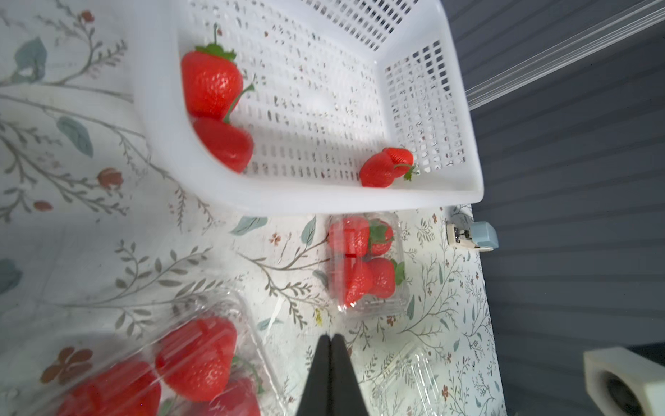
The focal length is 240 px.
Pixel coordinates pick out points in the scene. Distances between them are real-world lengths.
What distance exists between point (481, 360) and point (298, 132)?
511 mm

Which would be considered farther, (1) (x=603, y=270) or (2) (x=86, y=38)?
(1) (x=603, y=270)

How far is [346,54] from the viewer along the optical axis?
1.079 feet

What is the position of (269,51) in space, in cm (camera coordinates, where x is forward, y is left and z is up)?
(24.1, 6.2, 14.5)

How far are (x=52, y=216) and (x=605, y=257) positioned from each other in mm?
765

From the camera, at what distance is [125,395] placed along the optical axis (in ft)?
0.350

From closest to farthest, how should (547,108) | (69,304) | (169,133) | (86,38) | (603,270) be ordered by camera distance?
(169,133), (69,304), (86,38), (603,270), (547,108)

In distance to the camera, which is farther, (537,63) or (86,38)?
(537,63)

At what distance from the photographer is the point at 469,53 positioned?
0.561 meters

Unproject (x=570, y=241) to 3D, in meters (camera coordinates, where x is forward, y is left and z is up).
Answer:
(0.512, -0.499, -0.066)

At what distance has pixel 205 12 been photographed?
0.663 feet

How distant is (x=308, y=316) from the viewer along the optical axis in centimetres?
21.9

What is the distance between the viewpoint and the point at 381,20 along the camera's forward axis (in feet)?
1.035

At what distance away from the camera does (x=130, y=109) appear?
0.510ft

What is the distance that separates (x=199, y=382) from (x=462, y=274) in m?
0.478

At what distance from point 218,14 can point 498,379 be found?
28.39 inches

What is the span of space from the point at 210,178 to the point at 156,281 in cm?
10.9

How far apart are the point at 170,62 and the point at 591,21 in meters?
0.777

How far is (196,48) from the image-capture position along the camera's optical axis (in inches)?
7.49

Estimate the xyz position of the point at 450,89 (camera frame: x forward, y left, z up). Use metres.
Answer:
(0.322, -0.156, 0.146)

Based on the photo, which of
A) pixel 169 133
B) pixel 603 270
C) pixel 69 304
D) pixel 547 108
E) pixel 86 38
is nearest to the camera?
pixel 169 133

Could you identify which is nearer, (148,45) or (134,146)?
(148,45)

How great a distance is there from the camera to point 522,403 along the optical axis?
1.754 feet
